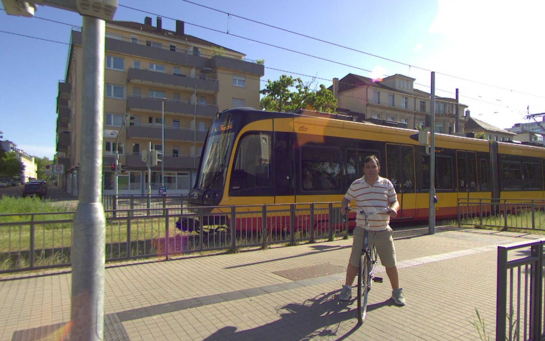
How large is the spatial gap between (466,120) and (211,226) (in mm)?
84632

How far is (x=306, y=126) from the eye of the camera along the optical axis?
9.39 m

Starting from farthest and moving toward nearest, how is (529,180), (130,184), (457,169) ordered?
(130,184)
(529,180)
(457,169)

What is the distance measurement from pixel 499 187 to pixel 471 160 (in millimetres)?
2274

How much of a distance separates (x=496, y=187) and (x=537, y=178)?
4206 millimetres

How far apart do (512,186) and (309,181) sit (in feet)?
39.4

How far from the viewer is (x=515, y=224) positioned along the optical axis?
1075 centimetres

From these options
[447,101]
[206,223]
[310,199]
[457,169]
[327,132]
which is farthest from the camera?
[447,101]

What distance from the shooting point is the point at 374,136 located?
10832mm

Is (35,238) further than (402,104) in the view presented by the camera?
No

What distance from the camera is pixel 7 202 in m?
12.5

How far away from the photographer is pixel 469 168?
14.5 m

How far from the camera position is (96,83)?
1.76m

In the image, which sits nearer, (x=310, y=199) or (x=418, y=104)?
(x=310, y=199)

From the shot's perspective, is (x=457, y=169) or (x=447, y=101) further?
(x=447, y=101)

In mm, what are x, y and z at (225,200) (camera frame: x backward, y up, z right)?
(-8030, -673, -1114)

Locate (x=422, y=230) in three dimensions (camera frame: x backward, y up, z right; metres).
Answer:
(-9.65, -1.61, 4.13)

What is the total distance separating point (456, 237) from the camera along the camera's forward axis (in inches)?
332

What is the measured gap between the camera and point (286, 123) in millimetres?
8988

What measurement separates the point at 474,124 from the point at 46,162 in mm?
78228

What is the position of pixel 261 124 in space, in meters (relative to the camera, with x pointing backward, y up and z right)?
(-8.56, 1.11, -0.29)

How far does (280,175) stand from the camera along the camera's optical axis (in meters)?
9.07

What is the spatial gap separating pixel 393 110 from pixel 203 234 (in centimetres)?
5489
